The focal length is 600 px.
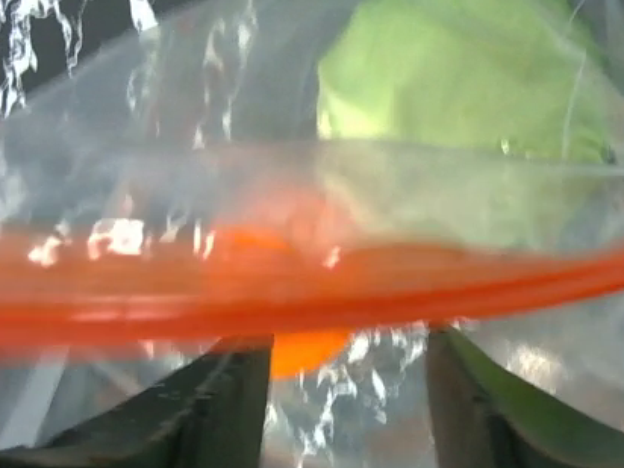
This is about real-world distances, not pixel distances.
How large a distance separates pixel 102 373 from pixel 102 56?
0.630 ft

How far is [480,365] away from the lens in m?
0.11

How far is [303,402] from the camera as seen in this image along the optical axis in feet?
1.02

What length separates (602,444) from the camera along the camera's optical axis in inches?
2.76

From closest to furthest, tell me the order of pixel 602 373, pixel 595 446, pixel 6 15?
pixel 595 446 → pixel 602 373 → pixel 6 15

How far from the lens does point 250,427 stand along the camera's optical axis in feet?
0.40

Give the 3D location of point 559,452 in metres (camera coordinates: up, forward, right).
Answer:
(-0.026, 0.067, 0.029)

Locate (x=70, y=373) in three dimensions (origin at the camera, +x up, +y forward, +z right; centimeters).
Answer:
(-9.2, 39.5, -15.8)

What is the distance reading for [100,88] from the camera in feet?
1.10

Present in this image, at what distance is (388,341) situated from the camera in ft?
0.93

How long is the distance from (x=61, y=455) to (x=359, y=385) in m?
0.24

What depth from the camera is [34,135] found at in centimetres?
36.2

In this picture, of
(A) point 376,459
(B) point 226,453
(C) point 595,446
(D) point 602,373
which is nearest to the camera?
(C) point 595,446

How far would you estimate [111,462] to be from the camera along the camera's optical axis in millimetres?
62

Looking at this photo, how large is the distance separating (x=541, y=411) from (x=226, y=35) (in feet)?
0.82

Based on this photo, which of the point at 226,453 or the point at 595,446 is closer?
the point at 595,446

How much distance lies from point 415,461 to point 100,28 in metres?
0.28

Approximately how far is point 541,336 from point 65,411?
0.32 metres

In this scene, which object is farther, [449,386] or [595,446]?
[449,386]

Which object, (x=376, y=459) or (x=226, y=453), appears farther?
(x=376, y=459)

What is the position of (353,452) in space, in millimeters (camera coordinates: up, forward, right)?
(-113, 303, 22)

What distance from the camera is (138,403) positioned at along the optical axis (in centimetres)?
9.3

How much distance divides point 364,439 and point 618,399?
0.12 meters
